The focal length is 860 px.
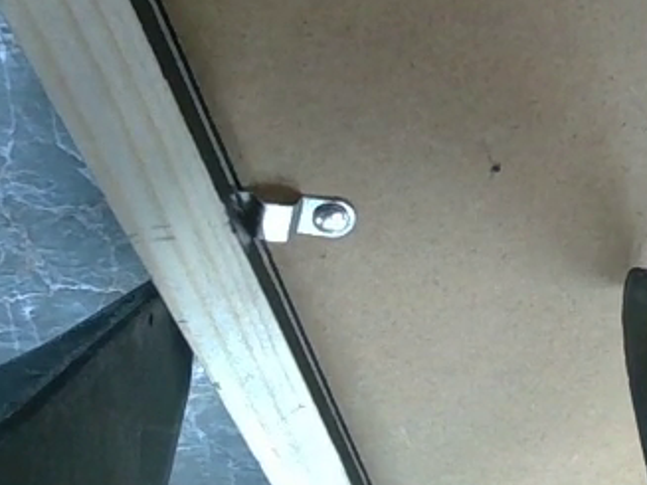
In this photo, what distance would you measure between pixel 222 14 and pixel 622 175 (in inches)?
2.72

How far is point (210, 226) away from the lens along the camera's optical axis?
0.437 feet

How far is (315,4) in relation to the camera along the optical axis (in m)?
0.12

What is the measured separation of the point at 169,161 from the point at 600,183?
6.9 cm

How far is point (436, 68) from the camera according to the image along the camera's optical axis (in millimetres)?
122

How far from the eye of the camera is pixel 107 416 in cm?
11.0

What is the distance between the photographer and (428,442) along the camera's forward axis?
0.18 metres

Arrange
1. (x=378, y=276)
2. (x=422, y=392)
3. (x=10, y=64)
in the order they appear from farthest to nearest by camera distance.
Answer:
(x=422, y=392), (x=378, y=276), (x=10, y=64)

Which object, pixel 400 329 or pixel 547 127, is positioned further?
pixel 400 329

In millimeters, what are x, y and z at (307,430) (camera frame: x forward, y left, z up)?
(168, 2, -36)

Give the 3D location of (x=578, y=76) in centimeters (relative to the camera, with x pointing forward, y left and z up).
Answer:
(12.4, -3.8, 2.5)

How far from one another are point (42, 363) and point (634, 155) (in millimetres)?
93

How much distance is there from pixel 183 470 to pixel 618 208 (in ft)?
0.38

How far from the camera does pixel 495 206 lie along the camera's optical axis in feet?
0.46

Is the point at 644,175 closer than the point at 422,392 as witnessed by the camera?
Yes

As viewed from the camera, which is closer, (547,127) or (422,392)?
(547,127)

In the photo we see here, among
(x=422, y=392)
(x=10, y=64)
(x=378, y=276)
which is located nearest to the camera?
(x=10, y=64)

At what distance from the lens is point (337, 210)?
13.8 cm

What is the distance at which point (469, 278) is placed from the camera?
15.1 cm

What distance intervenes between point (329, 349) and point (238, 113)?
53 millimetres

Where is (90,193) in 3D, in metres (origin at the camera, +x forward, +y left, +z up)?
(0.145, 0.038, 0.008)

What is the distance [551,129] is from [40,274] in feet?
0.30

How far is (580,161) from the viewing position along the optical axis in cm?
13.5
